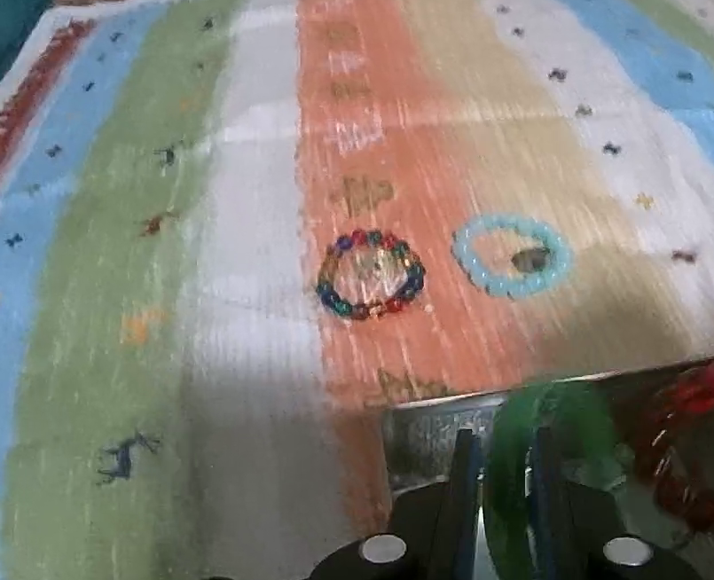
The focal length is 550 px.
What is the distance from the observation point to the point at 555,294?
0.291 metres

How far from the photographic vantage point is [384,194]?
356 mm

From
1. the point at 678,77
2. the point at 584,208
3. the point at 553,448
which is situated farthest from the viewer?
the point at 678,77

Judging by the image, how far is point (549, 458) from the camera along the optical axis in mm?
94

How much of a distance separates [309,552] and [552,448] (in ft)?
0.492

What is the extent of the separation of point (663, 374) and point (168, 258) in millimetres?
283

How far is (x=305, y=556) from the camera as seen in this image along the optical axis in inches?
8.25

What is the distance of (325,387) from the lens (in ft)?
0.865

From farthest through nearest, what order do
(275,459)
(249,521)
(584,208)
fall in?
(584,208), (275,459), (249,521)

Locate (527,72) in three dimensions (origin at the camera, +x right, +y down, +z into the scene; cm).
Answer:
(14.7, -20.4, 45.9)

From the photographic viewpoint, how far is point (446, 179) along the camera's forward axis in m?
0.362

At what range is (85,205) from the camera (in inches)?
14.82

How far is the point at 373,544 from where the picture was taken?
8.0 centimetres

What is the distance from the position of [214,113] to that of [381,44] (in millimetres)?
182

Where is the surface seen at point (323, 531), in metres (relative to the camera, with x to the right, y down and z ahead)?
(-0.019, 0.101, 0.216)

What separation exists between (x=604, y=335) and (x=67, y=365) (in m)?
0.304

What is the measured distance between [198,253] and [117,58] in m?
0.369

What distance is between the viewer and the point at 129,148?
16.47 inches

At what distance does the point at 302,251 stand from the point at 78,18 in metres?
0.635

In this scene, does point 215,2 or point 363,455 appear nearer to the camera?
point 363,455

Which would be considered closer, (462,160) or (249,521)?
(249,521)

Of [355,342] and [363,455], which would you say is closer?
[363,455]

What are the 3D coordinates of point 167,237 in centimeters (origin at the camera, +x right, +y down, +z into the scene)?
(-12.6, -3.4, 34.3)
